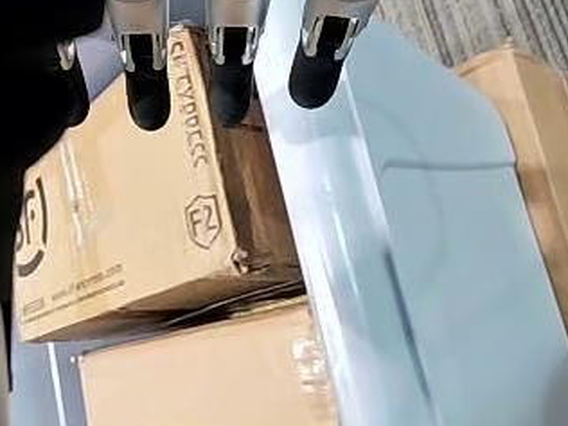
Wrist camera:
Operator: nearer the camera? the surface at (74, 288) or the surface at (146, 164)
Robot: The surface at (146, 164).
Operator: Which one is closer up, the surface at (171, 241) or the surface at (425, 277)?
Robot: The surface at (425, 277).
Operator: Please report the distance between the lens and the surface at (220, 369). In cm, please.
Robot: Approximately 32.1 cm.
